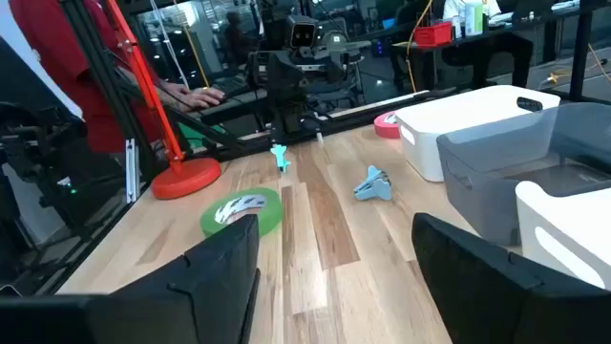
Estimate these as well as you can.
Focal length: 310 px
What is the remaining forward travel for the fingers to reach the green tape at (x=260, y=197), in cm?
34.9

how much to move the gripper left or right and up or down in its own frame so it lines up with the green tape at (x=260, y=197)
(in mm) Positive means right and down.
[-92, 153]

